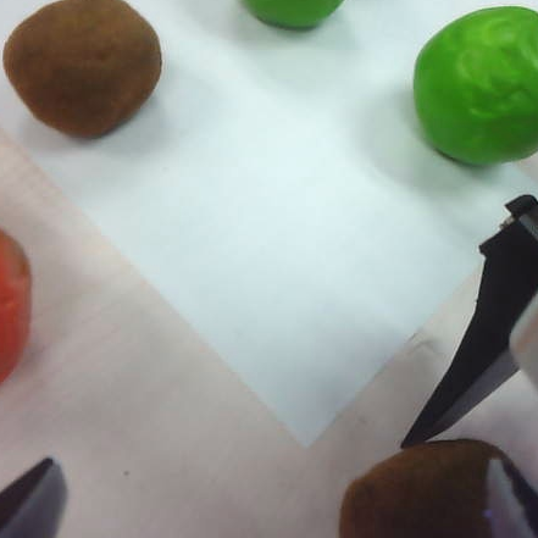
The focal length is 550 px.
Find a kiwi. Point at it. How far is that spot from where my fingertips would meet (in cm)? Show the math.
Where the fingertips would meet: pixel (272, 468), depth ≈ 9.5 cm
Kiwi: pixel (81, 59), depth ≈ 24.3 cm
Ahead = object depth - fingertip depth = 24.3 - 9.5 = 14.8 cm
Right of the fingertips ≈ -9.8 cm
Down from the fingertips ≈ -12.0 cm
Distance = √(ahead² + right² + down²) = √(14.8² + (-9.8)² + (-12.0)²) = 21.4 cm
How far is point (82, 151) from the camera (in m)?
0.274
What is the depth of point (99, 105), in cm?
25.5
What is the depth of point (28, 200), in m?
0.255
